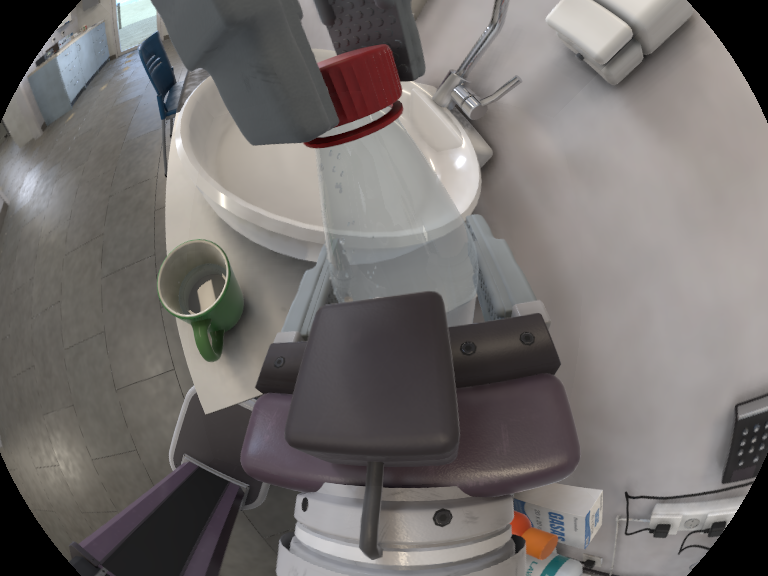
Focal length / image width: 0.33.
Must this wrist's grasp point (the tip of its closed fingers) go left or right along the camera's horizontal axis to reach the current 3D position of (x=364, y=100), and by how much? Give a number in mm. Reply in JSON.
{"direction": "left", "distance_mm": 18}

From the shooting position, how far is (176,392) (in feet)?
2.599

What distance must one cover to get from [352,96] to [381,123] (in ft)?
0.037

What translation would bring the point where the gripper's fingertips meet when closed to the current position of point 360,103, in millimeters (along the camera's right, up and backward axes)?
(-19, 16, 107)

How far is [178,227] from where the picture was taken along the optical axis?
0.898 feet

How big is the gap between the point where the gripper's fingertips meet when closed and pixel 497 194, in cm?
37.4

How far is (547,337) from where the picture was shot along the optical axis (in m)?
0.061

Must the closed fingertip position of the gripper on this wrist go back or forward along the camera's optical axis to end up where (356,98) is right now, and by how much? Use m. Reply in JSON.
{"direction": "back", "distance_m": 0.108}

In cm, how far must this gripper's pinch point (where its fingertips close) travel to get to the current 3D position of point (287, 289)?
20.9

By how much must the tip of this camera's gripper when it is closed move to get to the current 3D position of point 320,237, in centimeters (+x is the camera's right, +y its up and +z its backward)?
(-6.6, 1.5, -4.7)

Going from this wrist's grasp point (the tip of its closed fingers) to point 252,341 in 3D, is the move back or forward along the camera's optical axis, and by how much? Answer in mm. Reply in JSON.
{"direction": "forward", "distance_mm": 116}

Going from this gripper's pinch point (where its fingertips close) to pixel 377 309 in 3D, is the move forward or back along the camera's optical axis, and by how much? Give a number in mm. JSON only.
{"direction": "back", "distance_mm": 100}

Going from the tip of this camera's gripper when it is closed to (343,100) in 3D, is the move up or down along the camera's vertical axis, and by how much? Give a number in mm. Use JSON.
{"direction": "up", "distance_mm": 16}

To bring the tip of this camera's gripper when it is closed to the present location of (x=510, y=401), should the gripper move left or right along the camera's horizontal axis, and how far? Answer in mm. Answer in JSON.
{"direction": "right", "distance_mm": 17}

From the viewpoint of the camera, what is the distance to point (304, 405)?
42 millimetres

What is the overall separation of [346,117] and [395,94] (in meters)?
0.015

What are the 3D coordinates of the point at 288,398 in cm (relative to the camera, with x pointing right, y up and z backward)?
(-2.9, -3.3, -6.7)

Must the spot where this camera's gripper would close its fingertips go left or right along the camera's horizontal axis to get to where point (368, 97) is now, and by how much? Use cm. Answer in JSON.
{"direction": "left", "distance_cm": 1.7}

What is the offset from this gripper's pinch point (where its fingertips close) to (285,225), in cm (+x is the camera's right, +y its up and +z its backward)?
(-9.4, 2.4, -3.7)
